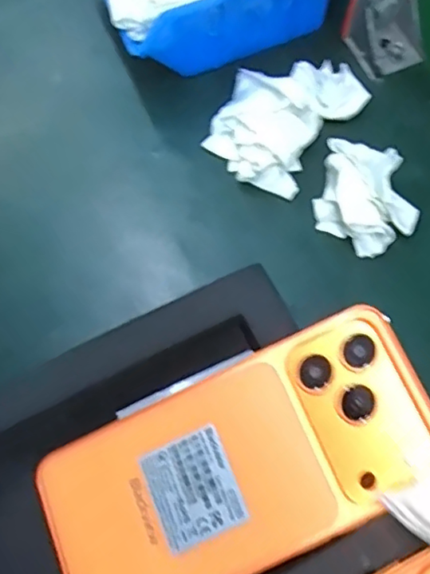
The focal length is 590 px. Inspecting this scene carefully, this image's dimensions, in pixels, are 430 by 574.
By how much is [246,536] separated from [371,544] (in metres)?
0.050

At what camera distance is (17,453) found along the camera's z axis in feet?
0.865

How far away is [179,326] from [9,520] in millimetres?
107

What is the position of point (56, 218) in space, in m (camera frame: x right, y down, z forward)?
(-0.087, -0.038, 0.324)

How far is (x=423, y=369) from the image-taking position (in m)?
0.311

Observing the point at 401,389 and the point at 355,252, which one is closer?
the point at 401,389

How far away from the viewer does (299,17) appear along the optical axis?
1.107 ft

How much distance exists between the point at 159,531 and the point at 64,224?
0.534ft

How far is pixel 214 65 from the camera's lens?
1.134 feet

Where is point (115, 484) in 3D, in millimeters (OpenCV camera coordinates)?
(-41, 82, 259)

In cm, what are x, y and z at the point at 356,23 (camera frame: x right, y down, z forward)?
(8.6, -16.1, 34.1)

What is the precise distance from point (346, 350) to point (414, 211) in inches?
4.26

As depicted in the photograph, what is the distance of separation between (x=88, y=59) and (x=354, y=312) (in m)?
0.227

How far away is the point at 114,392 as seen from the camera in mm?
269

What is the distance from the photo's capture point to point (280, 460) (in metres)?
0.248

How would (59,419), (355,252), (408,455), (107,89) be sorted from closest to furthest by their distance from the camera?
(408,455)
(59,419)
(355,252)
(107,89)

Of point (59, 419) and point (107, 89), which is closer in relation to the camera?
point (59, 419)

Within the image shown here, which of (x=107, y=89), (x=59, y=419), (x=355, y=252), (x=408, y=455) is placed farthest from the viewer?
(x=107, y=89)

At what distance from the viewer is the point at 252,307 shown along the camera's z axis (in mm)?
277

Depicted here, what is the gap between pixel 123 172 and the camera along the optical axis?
1.100 feet

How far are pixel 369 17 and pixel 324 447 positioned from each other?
0.246m

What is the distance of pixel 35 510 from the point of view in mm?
266

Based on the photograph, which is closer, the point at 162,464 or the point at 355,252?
the point at 162,464
